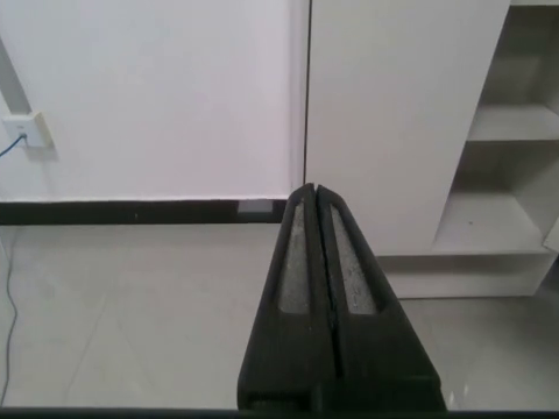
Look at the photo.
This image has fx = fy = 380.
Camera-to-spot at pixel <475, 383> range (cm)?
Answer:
51.4 cm
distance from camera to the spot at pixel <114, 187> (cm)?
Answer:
67.9 cm
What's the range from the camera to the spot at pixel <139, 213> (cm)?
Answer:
69.7 cm
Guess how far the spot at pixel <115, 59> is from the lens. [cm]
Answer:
56.2 cm
